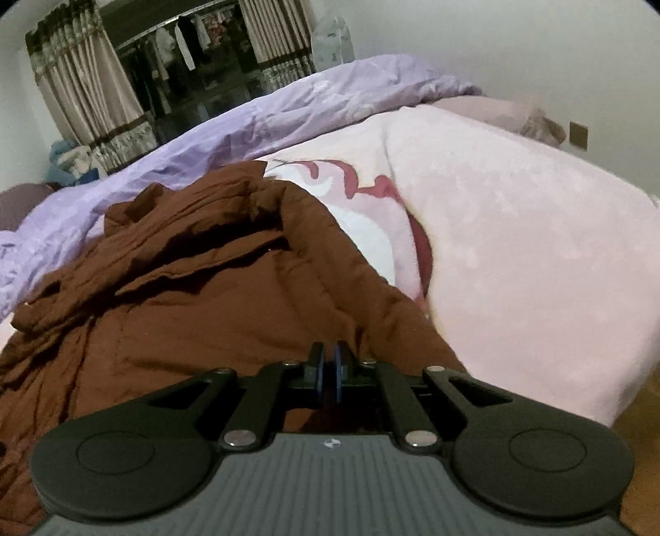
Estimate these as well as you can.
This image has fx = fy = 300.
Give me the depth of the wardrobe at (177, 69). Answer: 2301 millimeters
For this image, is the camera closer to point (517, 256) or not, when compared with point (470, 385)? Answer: no
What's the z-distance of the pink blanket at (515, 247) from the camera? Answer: 206 millimeters
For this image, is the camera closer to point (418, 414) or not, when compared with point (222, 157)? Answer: yes
